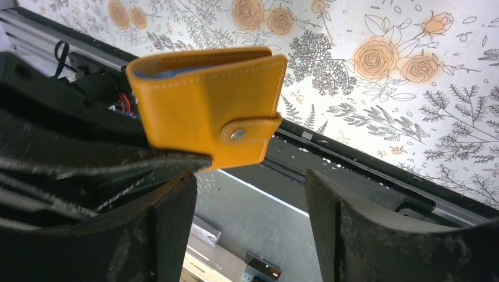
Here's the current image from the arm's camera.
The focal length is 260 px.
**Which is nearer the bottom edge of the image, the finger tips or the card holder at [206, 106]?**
the finger tips

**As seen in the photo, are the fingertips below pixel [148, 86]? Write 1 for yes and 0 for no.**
1

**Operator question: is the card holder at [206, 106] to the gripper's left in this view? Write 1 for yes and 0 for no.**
1

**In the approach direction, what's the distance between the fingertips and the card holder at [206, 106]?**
~2.1 cm

